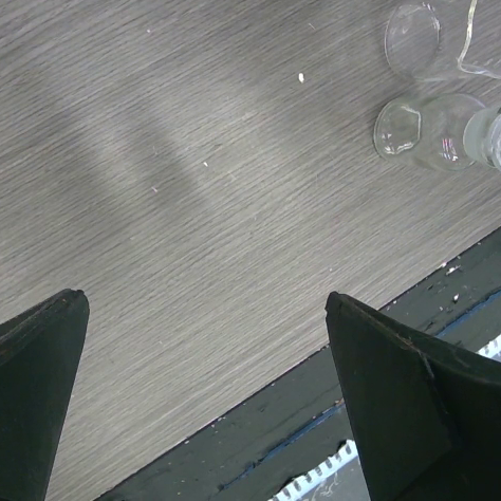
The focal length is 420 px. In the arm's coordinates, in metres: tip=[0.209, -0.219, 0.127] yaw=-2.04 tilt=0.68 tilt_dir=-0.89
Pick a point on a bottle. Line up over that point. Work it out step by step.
Bottle: pixel (448, 131)
Spot straight below the gripper: (148, 233)
Offset right in the image ≈ 0.162 m
Offset up in the image ≈ 0.061 m
Image right, in the arm's axes = (cos(yaw), sin(yaw)) = (cos(-2.04), sin(-2.04)) = (-0.452, -0.892)
Image up, in the arm's axes = (-sin(yaw), cos(yaw)) = (0.892, -0.452)
Move = offset right * image right + offset up * image up = 0.162 * (-0.452, -0.892) + 0.061 * (0.892, -0.452) = (-0.019, -0.172) m
Target = tip + move = (0.209, -0.219) + (-0.019, -0.172) = (0.190, -0.391) m
Length of the move = sqrt((-0.019)^2 + (-0.172)^2) = 0.173 m
Lined up before the move (within 0.02 m)? 0.173 >= 0.02, so no
